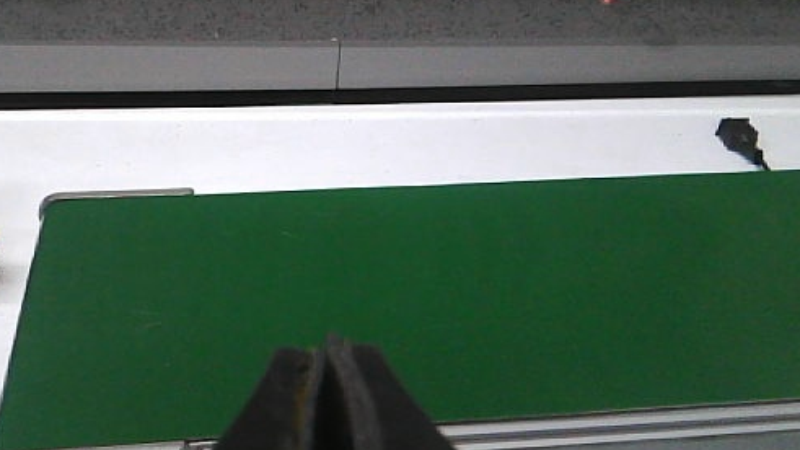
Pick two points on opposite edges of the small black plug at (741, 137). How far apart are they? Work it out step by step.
True span ≈ 4.2 cm
Edges: (723, 119), (764, 160)
Span in the image = √((764 - 723)² + (160 - 119)²) = 58 px
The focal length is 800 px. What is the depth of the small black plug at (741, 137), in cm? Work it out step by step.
Depth = focal length · true span / span in the image = 800 · 4.2 / 58 = 57.9 cm
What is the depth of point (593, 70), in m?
0.621
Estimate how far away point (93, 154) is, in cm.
55.9
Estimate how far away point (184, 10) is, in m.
0.553
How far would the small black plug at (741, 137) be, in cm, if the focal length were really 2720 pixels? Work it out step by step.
Depth = focal length · true span / span in the image = 2720 · 4.2 / 58 = 197.0 cm
